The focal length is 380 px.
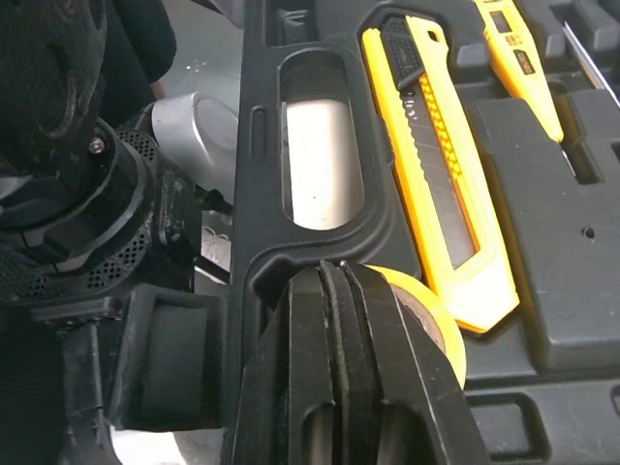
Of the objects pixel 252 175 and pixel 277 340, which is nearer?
pixel 277 340

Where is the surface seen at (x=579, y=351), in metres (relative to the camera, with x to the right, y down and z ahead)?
(0.069, 0.030, 0.095)

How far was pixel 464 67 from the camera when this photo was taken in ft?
0.513

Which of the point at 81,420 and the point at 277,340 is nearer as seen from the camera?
the point at 277,340

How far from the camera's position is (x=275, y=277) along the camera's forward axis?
0.109m

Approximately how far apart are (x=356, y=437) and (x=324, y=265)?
4.2 centimetres

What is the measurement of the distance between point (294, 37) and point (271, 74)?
0.048m

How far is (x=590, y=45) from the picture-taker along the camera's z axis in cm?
15.2

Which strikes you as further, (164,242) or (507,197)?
(164,242)

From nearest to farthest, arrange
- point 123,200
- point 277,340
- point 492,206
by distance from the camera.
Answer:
point 277,340 → point 492,206 → point 123,200

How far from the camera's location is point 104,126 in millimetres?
195

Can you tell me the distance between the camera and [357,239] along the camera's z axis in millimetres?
110

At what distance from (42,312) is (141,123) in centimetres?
17.4

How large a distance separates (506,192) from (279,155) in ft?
0.244

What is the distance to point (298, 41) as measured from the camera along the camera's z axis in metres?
0.179

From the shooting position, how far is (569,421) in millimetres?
94

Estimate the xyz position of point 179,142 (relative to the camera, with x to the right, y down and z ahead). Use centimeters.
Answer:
(-10.7, -7.5, 31.4)

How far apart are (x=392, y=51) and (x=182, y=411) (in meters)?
0.150

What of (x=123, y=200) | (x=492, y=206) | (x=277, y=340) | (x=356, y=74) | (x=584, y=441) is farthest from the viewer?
(x=123, y=200)

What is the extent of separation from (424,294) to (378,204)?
32 millimetres

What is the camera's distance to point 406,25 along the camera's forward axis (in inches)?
6.40

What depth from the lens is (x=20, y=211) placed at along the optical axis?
0.164m

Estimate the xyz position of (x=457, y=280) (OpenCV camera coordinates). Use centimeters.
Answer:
(4.3, 1.4, 10.9)
